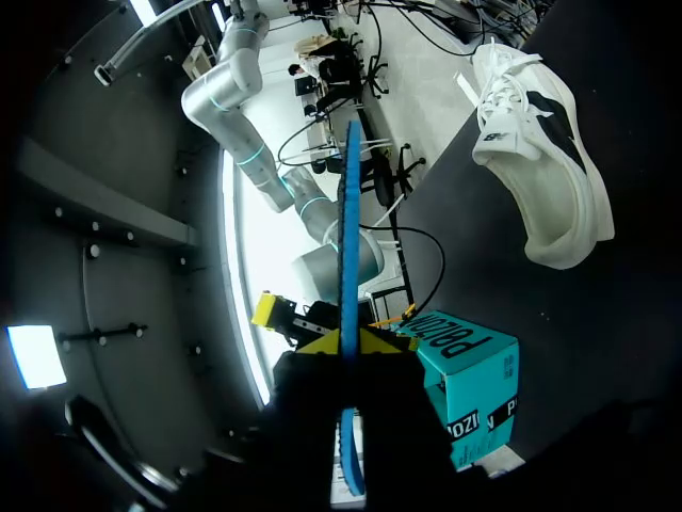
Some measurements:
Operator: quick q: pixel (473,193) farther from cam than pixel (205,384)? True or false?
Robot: False
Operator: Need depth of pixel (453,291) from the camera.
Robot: Around 0.54 m
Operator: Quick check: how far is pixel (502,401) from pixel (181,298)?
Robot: Around 3.70 m
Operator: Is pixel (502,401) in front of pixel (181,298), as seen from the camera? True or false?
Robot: True
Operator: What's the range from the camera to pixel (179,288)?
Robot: Around 2.70 m
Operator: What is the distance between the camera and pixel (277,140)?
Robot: Around 3.30 m
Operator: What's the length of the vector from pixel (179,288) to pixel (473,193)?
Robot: Around 3.68 m
